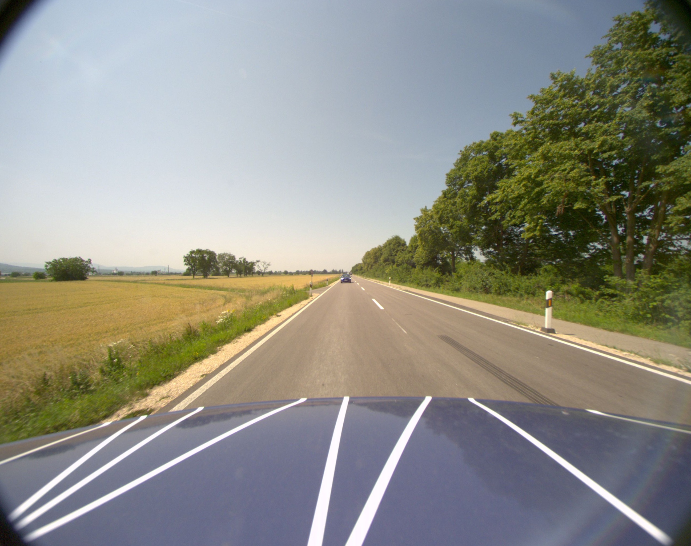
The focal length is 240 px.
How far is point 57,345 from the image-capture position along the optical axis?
814cm

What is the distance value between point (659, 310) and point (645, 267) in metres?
7.60

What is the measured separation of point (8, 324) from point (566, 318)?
25383 millimetres

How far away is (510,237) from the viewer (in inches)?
894

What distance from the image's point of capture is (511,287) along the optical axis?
14.9m

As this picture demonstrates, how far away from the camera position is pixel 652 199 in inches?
498

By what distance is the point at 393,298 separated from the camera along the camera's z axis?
1573 centimetres

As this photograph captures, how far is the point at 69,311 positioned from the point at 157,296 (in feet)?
28.3

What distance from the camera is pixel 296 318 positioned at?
30.5ft

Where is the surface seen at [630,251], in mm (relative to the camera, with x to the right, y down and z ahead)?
(14770, -1287, 12646)

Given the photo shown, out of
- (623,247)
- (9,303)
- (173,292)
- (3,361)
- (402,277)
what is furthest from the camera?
(402,277)

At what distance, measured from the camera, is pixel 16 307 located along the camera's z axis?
17.6 meters

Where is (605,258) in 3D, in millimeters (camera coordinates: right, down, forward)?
(16220, -1081, 15193)

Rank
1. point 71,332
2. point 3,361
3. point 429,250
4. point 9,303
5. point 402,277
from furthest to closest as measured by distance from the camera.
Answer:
1. point 402,277
2. point 429,250
3. point 9,303
4. point 71,332
5. point 3,361

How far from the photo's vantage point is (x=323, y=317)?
9517mm

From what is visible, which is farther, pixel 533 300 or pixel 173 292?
pixel 173 292

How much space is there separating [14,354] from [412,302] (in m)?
15.1

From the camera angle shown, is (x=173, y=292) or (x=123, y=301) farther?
(x=173, y=292)

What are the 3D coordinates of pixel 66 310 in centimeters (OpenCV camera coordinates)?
(-1829, 228, 1581)

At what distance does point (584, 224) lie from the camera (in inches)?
592

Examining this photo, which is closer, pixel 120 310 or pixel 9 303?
pixel 120 310

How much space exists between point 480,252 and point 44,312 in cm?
4125

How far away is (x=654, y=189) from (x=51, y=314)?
109 ft
